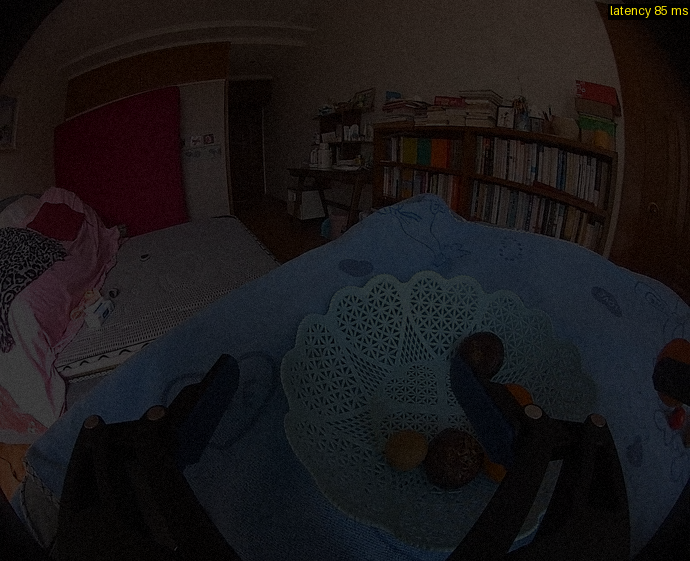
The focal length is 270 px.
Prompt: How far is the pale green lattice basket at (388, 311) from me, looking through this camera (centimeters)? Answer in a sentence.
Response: Looking through the camera, the pale green lattice basket at (388, 311) is about 22.3 cm away.

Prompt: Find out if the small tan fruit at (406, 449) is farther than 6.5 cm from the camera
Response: Yes

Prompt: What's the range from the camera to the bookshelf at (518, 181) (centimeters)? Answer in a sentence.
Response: The depth at the bookshelf at (518, 181) is 104.5 cm.

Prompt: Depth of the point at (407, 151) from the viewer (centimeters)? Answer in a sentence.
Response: The estimated depth of the point at (407, 151) from the camera is 165.9 cm.

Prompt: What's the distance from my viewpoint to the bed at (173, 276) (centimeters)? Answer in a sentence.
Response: From the viewpoint of this photo, the bed at (173, 276) is 111.4 cm away.

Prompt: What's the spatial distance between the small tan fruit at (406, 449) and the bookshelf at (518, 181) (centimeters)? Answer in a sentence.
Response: The vector from the small tan fruit at (406, 449) to the bookshelf at (518, 181) has a length of 138.4 cm.

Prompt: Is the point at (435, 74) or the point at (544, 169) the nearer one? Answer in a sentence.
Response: Depth-wise, of the point at (435, 74) and the point at (544, 169), the nearer is the point at (544, 169).

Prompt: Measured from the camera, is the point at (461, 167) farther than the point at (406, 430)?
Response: Yes

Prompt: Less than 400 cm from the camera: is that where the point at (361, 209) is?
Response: Yes

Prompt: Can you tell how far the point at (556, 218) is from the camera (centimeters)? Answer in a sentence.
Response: The distance from the camera to the point at (556, 218) is 92.0 cm.

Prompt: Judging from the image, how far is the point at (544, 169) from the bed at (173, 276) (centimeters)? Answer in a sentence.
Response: The straight-line distance between the point at (544, 169) and the bed at (173, 276) is 186.8 cm.

